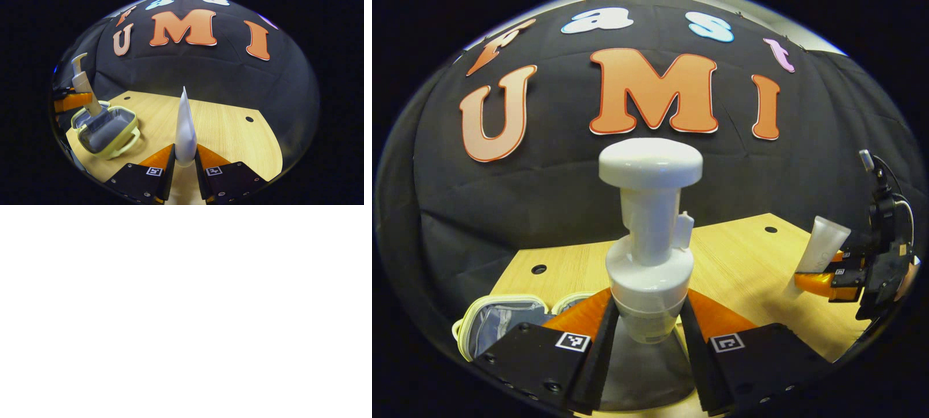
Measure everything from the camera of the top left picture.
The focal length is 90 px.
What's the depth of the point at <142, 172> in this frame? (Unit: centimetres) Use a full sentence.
Relative to the camera, the point at <142, 172> sits at a depth of 6.4cm.
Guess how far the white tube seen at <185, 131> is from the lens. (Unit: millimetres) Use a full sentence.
Relative to the camera, the white tube seen at <185, 131> sits at a depth of 104mm.
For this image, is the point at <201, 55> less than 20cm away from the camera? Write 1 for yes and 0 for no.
0
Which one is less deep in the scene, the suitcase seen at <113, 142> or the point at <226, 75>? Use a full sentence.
Checking the suitcase seen at <113, 142> against the point at <226, 75>, the one with less depth is the suitcase seen at <113, 142>.
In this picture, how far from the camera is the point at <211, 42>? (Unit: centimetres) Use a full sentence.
Along the camera's viewing axis, the point at <211, 42> is 30.4cm out.
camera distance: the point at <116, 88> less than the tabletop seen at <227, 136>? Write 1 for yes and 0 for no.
0
